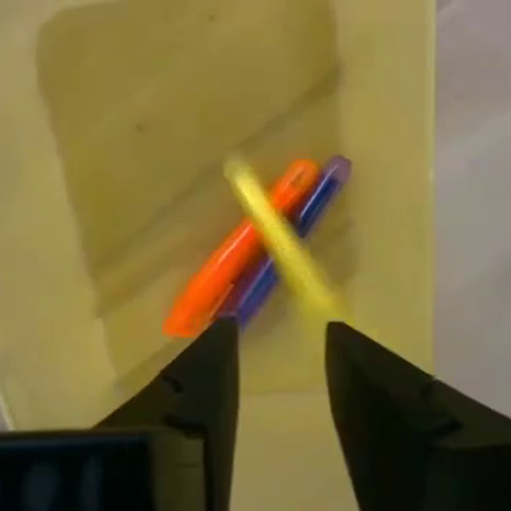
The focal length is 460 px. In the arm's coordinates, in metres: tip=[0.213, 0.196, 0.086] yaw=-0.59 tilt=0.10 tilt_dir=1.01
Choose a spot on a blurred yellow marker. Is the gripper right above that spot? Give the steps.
Blurred yellow marker: at (283, 243)
Going straight down, the gripper lands at: (272, 264)
Offset right in the image ≈ 0.003 m
Offset up in the image ≈ 0.009 m
Image right, in the arm's axes = (cos(yaw), sin(yaw)) = (cos(-0.59), sin(-0.59)) = (0.831, -0.556)
Image up, in the arm's axes = (-sin(yaw), cos(yaw)) = (0.556, 0.831)
Move = offset right × image right + offset up × image up = 0.003 × (0.831, -0.556) + 0.009 × (0.556, 0.831) = (0.007, 0.006) m
Target = tip + move = (0.213, 0.196) + (0.007, 0.006) = (0.220, 0.202) m
Distance to move = √(0.007² + 0.006²) = 0.009 m
Lined up (within 0.02 m)? 0.009 < 0.02, so yes
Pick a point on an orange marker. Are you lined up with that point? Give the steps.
Orange marker: at (240, 254)
Going straight down, the gripper lands at: (272, 264)
Offset right in the image ≈ -0.012 m
Offset up in the image ≈ 0.004 m
Image right, in the arm's axes = (cos(yaw), sin(yaw)) = (cos(-0.59), sin(-0.59)) = (0.831, -0.556)
Image up, in the arm's axes = (-sin(yaw), cos(yaw)) = (0.556, 0.831)
Move = offset right × image right + offset up × image up = -0.012 × (0.831, -0.556) + 0.004 × (0.556, 0.831) = (-0.008, 0.010) m
Target = tip + move = (0.213, 0.196) + (-0.008, 0.010) = (0.205, 0.206) m
Distance to move = √((-0.008)² + 0.010²) = 0.013 m
Lined up (within 0.02 m)? 0.013 < 0.02, so yes
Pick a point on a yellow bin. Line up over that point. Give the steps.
Yellow bin: at (142, 169)
Going straight down, the gripper lands at: (272, 264)
Offset right in the image ≈ -0.050 m
Offset up in the image ≈ 0.037 m
Image right, in the arm's axes = (cos(yaw), sin(yaw)) = (cos(-0.59), sin(-0.59)) = (0.831, -0.556)
Image up, in the arm's axes = (-sin(yaw), cos(yaw)) = (0.556, 0.831)
Move = offset right × image right + offset up × image up = -0.050 × (0.831, -0.556) + 0.037 × (0.556, 0.831) = (-0.021, 0.059) m
Target = tip + move = (0.213, 0.196) + (-0.021, 0.059) = (0.192, 0.255) m
Distance to move = √((-0.021)² + 0.059²) = 0.063 m
Lined up before the move (within 0.02 m)? 0.063 ≥ 0.02, so no
